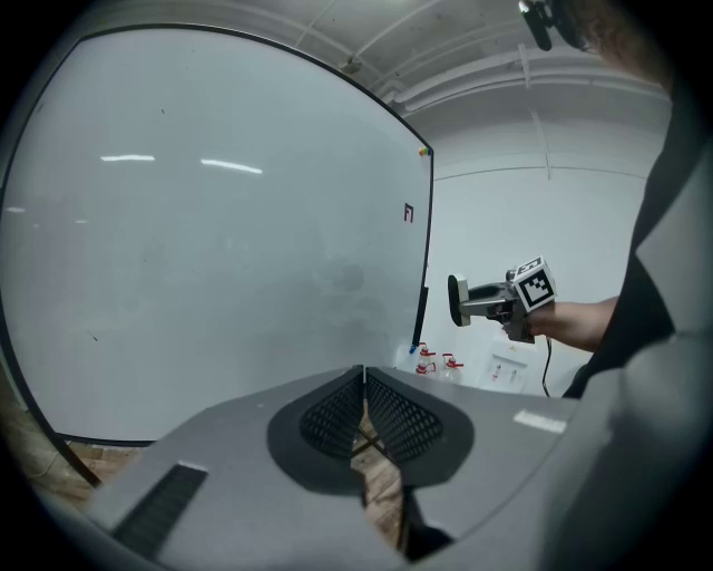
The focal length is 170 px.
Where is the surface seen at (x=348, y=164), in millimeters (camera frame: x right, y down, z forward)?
(-26, -282, 347)

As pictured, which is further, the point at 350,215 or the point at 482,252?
the point at 482,252

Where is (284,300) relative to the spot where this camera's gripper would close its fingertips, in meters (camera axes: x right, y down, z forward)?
(-0.152, -0.022, 0.199)

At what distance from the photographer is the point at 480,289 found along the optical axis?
0.348 metres

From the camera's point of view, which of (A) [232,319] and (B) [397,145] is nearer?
(A) [232,319]

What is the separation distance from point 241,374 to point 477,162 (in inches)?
82.59

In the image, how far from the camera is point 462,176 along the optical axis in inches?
51.58

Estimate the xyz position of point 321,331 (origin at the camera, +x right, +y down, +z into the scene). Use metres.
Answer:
(-0.087, 0.109, 0.373)

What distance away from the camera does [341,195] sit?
0.352m

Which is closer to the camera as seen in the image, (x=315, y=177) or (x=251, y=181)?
(x=251, y=181)

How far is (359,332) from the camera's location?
45.1 cm

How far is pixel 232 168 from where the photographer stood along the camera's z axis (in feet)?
0.679

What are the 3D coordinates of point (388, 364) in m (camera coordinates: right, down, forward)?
(0.104, 0.289, 0.571)

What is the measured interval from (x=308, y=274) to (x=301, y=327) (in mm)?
112

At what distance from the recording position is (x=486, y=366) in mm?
927

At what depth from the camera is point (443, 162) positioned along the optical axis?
1.427 metres

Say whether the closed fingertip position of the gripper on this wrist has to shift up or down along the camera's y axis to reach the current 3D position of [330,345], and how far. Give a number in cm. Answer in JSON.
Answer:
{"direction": "down", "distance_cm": 9.5}

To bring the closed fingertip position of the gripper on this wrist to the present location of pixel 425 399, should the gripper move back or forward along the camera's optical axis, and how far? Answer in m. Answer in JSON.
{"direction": "back", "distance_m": 0.044}

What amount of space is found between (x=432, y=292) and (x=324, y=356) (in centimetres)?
144.2

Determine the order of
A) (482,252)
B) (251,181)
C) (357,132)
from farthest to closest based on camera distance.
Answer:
(482,252) > (357,132) > (251,181)

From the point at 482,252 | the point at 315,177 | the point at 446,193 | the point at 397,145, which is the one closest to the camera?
the point at 315,177

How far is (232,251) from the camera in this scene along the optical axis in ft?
0.775

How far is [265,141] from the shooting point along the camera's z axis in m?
0.228

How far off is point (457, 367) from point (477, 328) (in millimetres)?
370

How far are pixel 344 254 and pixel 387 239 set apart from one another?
0.499ft

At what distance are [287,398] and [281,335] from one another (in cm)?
27.7

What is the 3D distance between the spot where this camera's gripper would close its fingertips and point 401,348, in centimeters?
56.0
